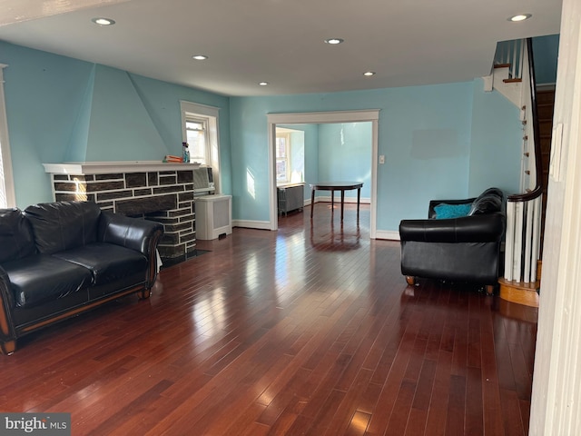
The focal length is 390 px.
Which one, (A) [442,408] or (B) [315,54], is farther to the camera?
(B) [315,54]

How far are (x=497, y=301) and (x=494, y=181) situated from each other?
2413 mm

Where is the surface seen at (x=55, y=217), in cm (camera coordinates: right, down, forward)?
(-211, 0, 354)

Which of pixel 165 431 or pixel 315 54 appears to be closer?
pixel 165 431

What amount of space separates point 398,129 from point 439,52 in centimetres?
206

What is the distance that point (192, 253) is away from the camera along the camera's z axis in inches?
214

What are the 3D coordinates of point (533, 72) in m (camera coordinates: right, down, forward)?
(2.58, -1.55, 4.20)

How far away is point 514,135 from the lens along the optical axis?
16.9ft

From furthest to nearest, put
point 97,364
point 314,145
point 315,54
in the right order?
point 314,145, point 315,54, point 97,364

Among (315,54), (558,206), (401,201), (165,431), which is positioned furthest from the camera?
(401,201)

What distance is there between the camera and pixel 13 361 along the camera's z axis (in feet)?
8.49

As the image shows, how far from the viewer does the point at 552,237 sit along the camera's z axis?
2.59 ft

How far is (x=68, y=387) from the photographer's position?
7.47ft

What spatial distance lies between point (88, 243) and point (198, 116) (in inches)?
133

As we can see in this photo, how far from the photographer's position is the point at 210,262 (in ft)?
16.4

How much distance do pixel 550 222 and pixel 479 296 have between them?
3193 millimetres

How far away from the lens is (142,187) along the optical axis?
476cm

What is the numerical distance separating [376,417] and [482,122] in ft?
15.1

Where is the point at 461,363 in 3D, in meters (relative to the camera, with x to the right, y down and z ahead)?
(1.08, 0.92, 2.50)

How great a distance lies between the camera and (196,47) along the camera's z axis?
3756 mm

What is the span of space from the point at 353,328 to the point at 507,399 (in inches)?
44.9

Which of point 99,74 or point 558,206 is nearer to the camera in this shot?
point 558,206

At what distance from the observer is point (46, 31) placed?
3289 millimetres
